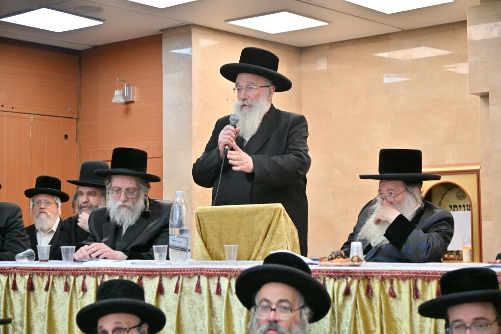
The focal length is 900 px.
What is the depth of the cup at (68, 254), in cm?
412.0
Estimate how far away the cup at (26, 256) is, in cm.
443.0
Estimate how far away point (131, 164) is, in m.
4.531
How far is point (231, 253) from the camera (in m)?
4.115
